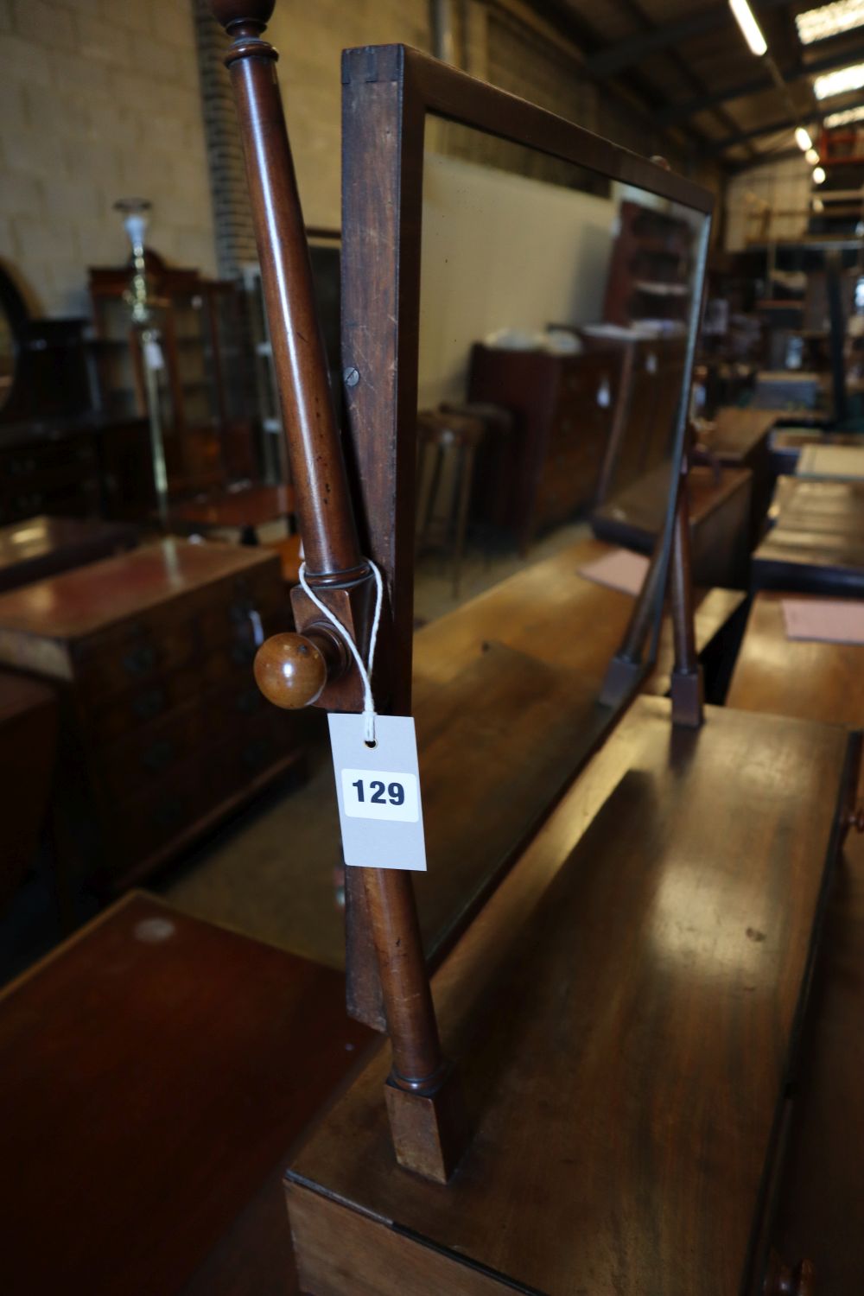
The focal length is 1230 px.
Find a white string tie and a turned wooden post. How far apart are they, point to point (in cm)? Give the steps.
White string tie: at (354, 647), depth: about 47.7 cm
Turned wooden post: at (682, 613), depth: about 92.2 cm
Gap across the image: about 22.0 cm
Depth gap = 92.2 - 47.7 = 44.5 cm
Straight-line distance = sqrt(gap across the image^2 + depth gap^2) = sqrt(22.0^2 + 44.5^2) = 49.6 cm
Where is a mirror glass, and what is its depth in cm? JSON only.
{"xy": [536, 466], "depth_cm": 80.6}
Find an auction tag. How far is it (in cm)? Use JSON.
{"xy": [378, 792], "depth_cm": 50.6}
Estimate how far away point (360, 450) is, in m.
0.476
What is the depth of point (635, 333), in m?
0.864
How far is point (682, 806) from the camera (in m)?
0.806
